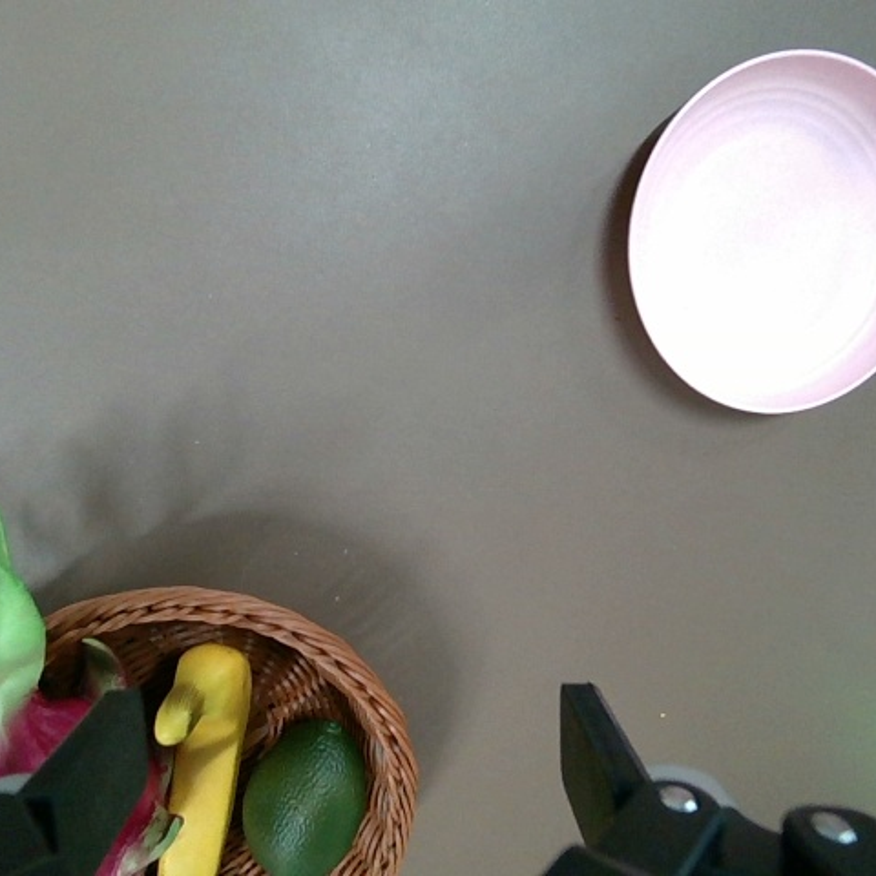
move to the pale pink plate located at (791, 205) in tool frame (m; count right and up and forward as positive)	(+0.243, +0.169, +0.267)
the wicker basket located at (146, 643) left/right from fingers (m; positive means right)	-0.129
the wicker basket offset from the fingertips along pointing direction (m)	0.223
